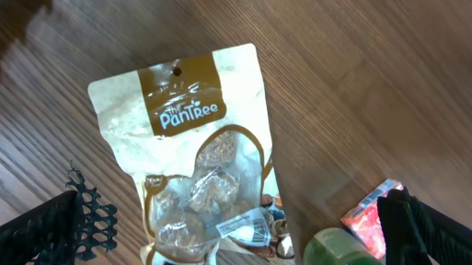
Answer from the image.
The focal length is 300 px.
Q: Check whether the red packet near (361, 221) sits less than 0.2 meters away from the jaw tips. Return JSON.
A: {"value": false}
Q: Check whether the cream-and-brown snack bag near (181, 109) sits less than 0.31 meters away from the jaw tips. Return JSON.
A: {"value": true}
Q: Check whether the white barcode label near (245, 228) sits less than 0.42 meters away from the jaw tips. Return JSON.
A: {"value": true}
